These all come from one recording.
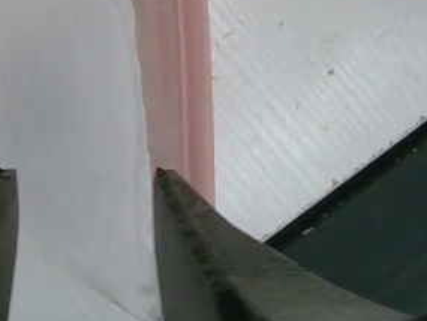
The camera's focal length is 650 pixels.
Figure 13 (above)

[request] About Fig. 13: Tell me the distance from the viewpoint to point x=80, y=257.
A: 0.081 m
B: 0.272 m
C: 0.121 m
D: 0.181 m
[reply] B
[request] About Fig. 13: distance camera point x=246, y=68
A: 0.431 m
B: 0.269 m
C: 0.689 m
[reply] B
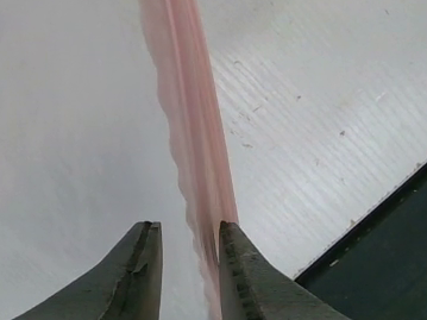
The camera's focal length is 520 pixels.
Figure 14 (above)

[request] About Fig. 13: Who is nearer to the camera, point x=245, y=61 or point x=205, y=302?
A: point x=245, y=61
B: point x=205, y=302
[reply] B
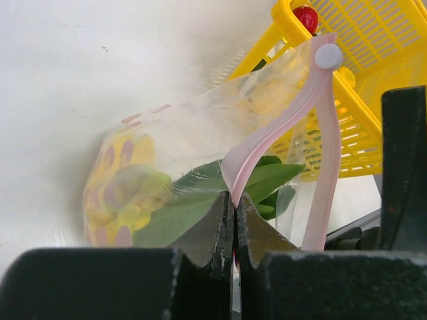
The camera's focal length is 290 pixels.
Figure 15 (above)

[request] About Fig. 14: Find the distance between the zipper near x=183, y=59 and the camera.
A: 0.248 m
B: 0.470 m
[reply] A
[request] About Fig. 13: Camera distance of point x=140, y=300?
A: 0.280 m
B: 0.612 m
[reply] A
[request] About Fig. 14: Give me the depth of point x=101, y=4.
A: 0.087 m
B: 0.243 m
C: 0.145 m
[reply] B
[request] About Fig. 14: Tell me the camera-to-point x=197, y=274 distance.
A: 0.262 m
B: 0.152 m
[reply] A
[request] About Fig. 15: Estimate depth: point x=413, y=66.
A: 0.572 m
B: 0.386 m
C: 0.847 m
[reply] A
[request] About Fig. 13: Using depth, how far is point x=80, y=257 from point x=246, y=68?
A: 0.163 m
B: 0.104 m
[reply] B
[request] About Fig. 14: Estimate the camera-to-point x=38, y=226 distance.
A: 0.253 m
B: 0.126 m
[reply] A
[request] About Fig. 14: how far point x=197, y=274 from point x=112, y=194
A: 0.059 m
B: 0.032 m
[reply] A
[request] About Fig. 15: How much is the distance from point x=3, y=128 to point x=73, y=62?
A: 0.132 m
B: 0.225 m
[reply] A
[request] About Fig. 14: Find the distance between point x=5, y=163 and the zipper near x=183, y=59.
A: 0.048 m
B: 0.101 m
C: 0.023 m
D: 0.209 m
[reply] B
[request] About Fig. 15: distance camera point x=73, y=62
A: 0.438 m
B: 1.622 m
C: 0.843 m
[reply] A
